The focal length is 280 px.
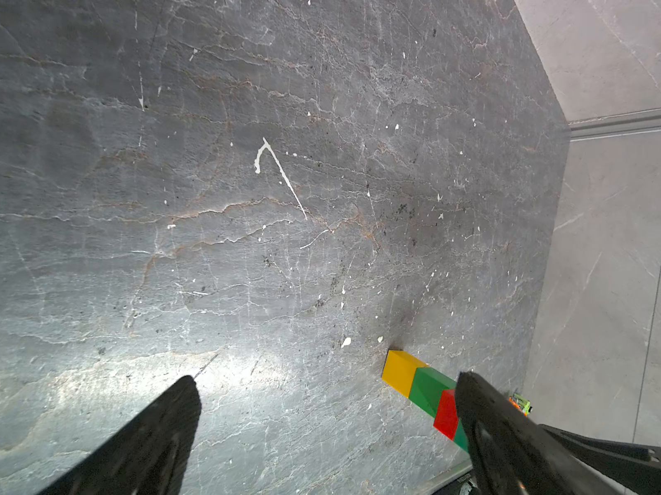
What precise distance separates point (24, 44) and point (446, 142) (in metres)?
0.370

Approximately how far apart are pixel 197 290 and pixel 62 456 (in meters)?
0.106

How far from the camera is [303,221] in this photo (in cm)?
23.4

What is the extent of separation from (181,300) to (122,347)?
0.039 meters

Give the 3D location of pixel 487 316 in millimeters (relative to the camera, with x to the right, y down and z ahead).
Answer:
(277, 113, 494)

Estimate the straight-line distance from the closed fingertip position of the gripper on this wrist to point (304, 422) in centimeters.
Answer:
19.8

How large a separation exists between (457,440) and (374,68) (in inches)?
12.65

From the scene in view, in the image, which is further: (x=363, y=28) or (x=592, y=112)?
(x=592, y=112)

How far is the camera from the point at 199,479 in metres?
0.209

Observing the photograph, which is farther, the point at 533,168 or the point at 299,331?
the point at 533,168

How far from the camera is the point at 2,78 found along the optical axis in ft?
0.410

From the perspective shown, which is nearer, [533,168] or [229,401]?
[229,401]

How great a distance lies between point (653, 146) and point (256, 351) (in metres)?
0.912

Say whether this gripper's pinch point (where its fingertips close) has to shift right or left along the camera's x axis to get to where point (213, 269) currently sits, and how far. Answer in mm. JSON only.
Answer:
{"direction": "left", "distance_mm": 82}

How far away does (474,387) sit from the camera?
3.57 inches

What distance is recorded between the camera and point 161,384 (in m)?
0.184

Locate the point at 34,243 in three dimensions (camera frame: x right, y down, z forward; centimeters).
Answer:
(-14.9, -0.2, 13.9)

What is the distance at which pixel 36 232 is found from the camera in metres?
0.139

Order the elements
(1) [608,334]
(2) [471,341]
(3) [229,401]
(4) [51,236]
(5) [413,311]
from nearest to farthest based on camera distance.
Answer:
1. (4) [51,236]
2. (3) [229,401]
3. (5) [413,311]
4. (2) [471,341]
5. (1) [608,334]

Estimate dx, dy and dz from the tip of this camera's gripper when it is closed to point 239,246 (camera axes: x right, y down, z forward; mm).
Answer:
(-67, -48, 107)

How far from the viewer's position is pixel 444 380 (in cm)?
27.6

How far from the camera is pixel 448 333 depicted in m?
0.413

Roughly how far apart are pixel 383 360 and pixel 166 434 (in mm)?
278

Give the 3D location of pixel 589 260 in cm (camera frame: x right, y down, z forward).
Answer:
(61.2, 2.7, 65.6)

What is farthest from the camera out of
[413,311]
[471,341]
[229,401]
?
[471,341]

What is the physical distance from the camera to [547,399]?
2.215 ft

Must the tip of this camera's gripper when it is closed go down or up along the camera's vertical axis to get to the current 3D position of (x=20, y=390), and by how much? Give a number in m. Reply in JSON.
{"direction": "down", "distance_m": 0.021}
